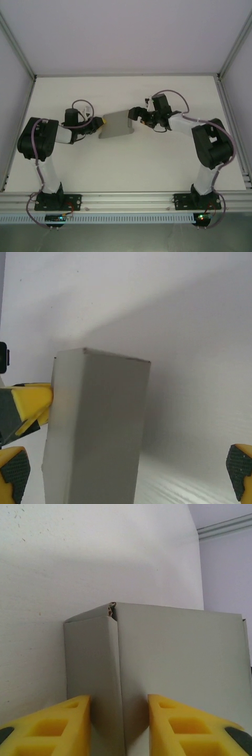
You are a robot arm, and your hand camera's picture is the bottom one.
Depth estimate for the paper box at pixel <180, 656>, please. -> The camera is 11.4 centimetres from the paper box at pixel <180, 656>.
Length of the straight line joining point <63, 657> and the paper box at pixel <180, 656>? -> Straight line: 6.3 centimetres.
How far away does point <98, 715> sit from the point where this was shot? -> Roughly 8.5 centimetres.
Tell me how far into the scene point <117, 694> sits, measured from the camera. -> Maybe 7.9 centimetres.
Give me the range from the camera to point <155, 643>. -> 10.0 centimetres.
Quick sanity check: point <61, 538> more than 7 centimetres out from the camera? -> yes
